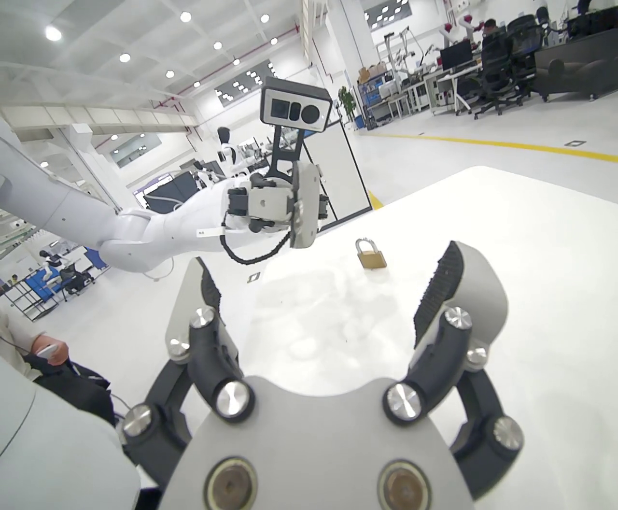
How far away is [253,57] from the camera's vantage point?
19.173 ft

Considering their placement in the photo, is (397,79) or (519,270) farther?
(397,79)

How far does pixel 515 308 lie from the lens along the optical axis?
0.798 feet

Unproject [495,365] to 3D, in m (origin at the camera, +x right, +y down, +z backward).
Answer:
(0.175, 0.118, -0.208)

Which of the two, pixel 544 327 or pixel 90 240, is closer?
pixel 544 327

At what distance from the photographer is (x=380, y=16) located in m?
5.38

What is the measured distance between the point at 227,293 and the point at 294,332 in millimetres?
2094

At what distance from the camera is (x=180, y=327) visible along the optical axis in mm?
89

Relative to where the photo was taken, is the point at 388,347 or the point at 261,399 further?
the point at 388,347

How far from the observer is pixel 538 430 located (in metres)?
0.15

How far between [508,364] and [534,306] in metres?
0.08

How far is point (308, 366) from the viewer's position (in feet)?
0.99

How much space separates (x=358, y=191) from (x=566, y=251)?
2.07 m

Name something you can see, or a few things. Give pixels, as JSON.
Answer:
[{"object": "brass padlock", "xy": [371, 253]}]

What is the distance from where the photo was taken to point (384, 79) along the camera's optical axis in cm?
547.9

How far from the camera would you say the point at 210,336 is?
0.274 ft

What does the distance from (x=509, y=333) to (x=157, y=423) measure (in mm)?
300

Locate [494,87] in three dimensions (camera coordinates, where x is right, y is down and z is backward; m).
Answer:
(2.772, -2.340, -3.309)
